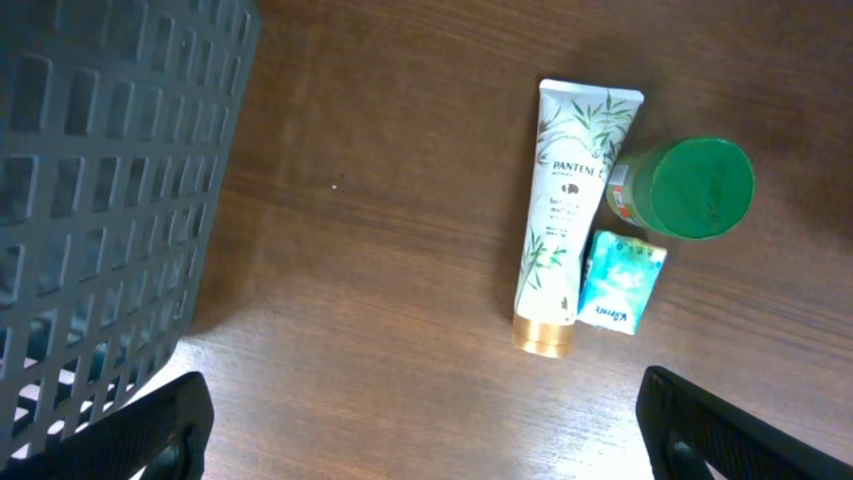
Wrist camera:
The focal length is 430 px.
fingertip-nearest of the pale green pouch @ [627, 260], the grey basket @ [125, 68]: grey basket
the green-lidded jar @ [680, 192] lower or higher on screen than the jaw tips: higher
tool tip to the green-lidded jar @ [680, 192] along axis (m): 0.190
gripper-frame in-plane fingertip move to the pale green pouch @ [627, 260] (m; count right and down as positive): [0.155, 0.089]
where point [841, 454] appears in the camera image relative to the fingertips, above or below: below
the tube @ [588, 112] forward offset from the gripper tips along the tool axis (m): 0.265
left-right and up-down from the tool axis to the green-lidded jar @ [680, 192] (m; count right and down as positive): [0.161, 0.021]
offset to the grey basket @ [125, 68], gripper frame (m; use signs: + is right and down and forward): [-0.137, -0.057, 0.139]
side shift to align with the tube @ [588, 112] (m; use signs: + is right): 0.121
